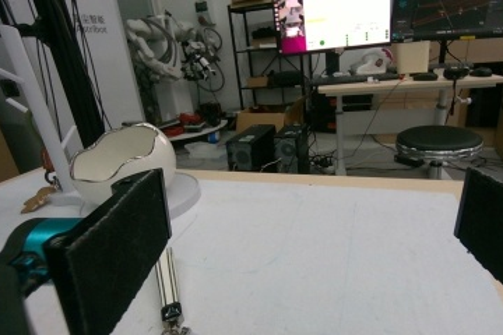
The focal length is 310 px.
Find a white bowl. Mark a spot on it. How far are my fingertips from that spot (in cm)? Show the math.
Where the fingertips would meet: pixel (303, 184), depth ≈ 11.2 cm
White bowl: pixel (99, 164), depth ≈ 44.1 cm
Ahead = object depth - fingertip depth = 44.1 - 11.2 = 32.9 cm
Right of the fingertips ≈ -27.1 cm
Down from the fingertips ≈ -1.1 cm
Straight-line distance = √(ahead² + right² + down²) = √(32.9² + (-27.1)² + (-1.1)²) = 42.6 cm
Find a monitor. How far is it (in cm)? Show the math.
Position in the image: (322, 25)
Edges: (275, 27), (389, 27)
Size in pixels = 389 - 275 = 114 px
Real size ≈ 59.0 cm
Depth = focal length · real size / size in pixels = 310 · 59.0 / 114 = 160.4 cm
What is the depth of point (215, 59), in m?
3.121
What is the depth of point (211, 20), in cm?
312.5
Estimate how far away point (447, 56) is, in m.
1.981
